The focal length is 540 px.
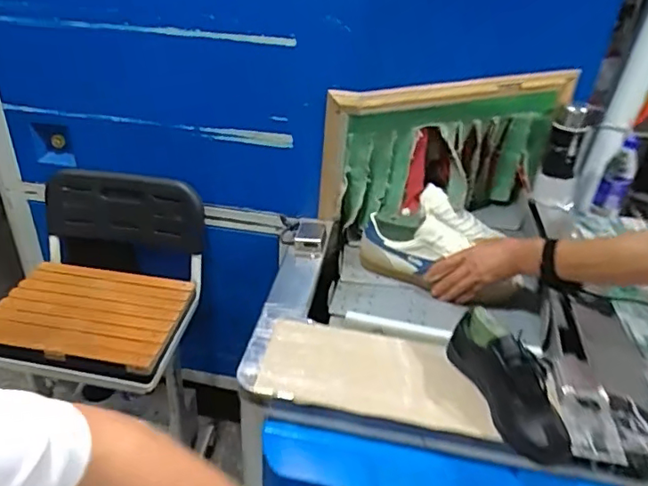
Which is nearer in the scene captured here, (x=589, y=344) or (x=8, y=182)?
(x=589, y=344)

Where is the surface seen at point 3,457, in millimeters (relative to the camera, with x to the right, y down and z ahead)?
(-157, 105, 253)

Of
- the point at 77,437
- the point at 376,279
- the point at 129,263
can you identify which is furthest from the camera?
the point at 129,263

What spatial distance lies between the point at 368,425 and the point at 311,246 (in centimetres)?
38.5

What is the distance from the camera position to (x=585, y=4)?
1184 mm

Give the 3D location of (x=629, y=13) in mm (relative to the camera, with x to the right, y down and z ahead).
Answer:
(1010, -760, 1877)

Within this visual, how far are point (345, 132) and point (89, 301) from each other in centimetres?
63.0

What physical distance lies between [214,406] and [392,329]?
2.616 feet

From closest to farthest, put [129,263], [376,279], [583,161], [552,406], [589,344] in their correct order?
[552,406] → [589,344] → [376,279] → [129,263] → [583,161]

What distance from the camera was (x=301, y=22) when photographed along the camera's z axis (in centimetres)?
102.8

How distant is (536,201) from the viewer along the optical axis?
126.8cm

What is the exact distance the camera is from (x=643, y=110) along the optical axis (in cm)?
129.4

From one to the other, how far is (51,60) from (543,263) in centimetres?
107.1

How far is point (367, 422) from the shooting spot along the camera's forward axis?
775 millimetres

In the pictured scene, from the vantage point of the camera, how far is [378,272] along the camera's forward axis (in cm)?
109.5

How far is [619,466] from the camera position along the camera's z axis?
0.72 meters

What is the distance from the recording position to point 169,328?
1042mm

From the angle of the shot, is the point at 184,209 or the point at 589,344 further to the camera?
the point at 184,209

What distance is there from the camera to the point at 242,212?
1185 mm

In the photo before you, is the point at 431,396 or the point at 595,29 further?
the point at 595,29

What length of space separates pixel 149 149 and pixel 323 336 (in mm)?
597

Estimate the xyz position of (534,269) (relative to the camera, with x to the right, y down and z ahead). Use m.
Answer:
(0.371, 0.047, 0.990)

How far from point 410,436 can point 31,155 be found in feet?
3.42
